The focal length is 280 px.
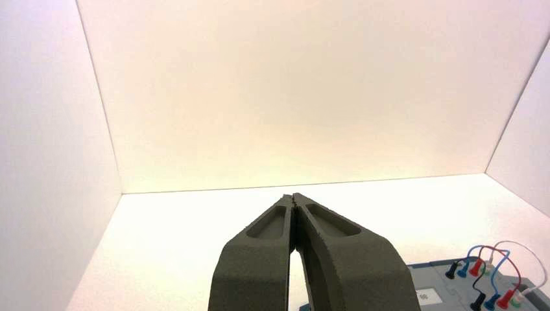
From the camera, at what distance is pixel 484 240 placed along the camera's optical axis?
652 mm

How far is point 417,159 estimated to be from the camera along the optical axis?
2.762ft

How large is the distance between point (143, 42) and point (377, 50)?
1.724 ft

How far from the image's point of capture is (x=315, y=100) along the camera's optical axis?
2.297 feet

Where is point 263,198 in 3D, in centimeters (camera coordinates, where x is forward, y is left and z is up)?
(76.1, 2.9, -11.3)

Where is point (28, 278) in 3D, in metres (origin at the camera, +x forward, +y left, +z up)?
(0.392, 0.345, -0.171)

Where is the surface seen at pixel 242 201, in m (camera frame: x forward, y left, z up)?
(0.745, 0.083, -0.119)

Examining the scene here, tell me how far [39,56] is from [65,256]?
0.331 metres

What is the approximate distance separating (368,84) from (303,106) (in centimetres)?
17.3

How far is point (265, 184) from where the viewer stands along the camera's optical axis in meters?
0.800

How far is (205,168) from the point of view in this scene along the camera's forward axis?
747 mm

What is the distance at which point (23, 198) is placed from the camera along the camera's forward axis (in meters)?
0.388

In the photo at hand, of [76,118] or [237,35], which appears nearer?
[76,118]

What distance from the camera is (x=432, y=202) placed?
2.530 ft

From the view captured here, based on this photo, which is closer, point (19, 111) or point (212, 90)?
point (19, 111)

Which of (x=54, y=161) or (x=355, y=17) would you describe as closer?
(x=54, y=161)

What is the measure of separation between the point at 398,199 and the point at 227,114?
517mm

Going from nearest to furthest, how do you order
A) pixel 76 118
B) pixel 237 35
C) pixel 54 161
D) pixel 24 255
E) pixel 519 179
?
pixel 24 255 < pixel 54 161 < pixel 76 118 < pixel 237 35 < pixel 519 179

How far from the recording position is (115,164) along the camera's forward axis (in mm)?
706

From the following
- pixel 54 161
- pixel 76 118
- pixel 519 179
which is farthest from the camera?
pixel 519 179

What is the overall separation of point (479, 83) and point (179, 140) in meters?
0.806

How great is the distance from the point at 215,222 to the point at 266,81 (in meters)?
0.356

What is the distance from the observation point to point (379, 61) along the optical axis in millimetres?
678
